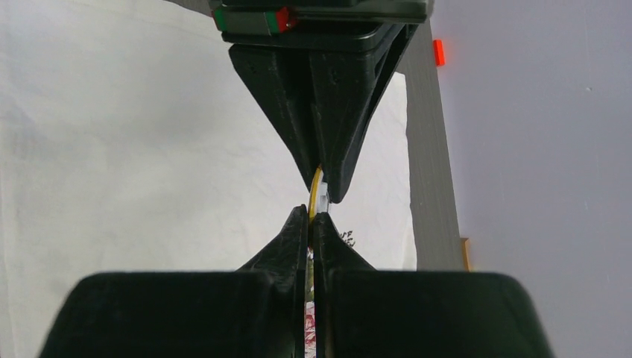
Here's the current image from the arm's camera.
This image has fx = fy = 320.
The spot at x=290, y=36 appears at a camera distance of 106 mm.
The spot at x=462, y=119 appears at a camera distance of 664 mm.
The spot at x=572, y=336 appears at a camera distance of 609 mm.
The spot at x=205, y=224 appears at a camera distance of 292 mm.
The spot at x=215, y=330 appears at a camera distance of 30 mm.
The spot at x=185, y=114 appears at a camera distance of 283 mm.
